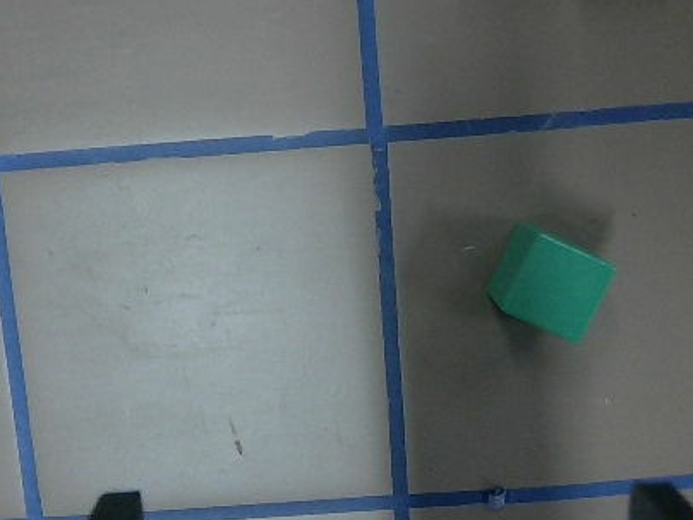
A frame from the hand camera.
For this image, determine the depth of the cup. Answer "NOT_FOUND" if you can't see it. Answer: NOT_FOUND
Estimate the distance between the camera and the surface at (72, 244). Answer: ~493 mm
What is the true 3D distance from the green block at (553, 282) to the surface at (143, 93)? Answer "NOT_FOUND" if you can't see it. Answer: ~266 mm
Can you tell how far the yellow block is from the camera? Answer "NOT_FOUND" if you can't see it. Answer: NOT_FOUND
